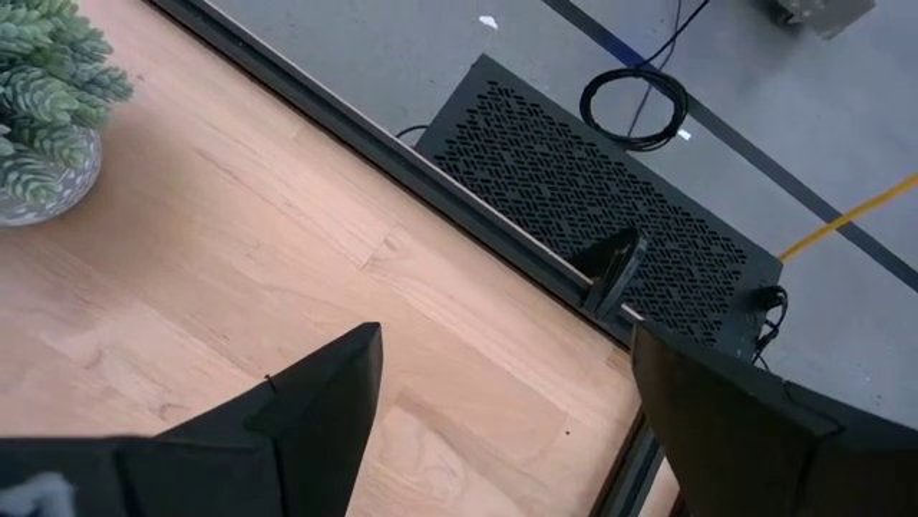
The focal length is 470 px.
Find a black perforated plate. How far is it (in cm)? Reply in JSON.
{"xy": [537, 164], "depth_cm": 70.6}
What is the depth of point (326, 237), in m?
0.33
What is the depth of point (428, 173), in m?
0.34
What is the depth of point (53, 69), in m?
0.22
